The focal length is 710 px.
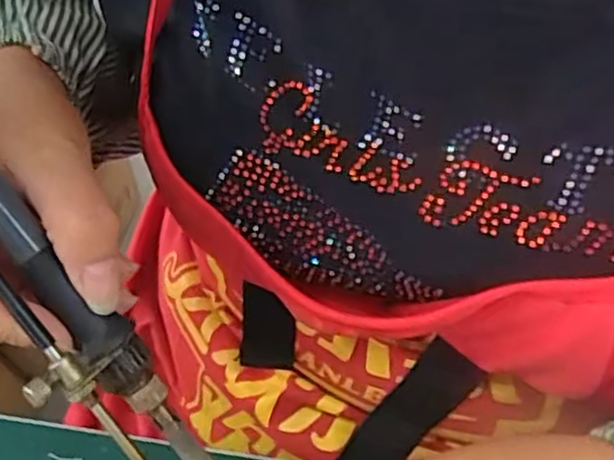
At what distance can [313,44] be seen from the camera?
0.717 feet

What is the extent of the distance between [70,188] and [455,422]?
0.187 metres

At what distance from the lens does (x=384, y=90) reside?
217 mm

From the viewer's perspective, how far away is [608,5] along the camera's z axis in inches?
6.90

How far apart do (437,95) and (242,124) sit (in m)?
0.066

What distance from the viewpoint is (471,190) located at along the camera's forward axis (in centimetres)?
22.1

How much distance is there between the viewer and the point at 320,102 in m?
0.228

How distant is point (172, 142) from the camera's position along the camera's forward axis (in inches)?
10.04

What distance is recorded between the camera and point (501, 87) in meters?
0.200

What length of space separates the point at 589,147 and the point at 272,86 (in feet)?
0.309

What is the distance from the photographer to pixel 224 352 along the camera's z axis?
36.5cm

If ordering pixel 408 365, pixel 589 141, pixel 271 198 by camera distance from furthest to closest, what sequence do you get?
pixel 408 365 > pixel 271 198 > pixel 589 141

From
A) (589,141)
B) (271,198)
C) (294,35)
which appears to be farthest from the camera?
(271,198)

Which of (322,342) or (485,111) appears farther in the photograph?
(322,342)

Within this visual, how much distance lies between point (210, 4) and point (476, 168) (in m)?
0.099

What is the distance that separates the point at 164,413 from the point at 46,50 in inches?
5.70

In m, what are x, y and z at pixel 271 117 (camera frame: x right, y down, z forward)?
(-0.012, -0.037, 0.230)

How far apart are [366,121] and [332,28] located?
1.23 inches

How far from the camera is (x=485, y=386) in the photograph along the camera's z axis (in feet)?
0.971

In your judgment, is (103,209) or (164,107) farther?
(164,107)

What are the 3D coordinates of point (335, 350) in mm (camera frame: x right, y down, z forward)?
(11, 51, 307)

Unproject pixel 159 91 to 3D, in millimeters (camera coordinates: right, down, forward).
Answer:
(-55, -52, 256)

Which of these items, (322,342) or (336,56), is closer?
(336,56)
